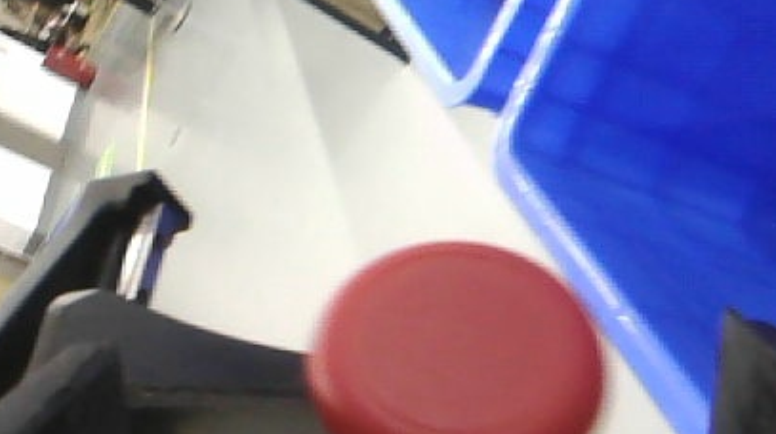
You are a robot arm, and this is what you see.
**The blue supply bin @ (746, 128) sits on which side of the fingers, left or right?**
right

**Sideways adjustment for the red button in millimetres? Just the number. Use signs: + is right.**
4

**How far in front of the end effector tip, along its axis, is the blue supply bin @ (746, 128) in millimetres? Just the number.**
331

**The red button is how far from the camera in millimetres? Just the number.**
118

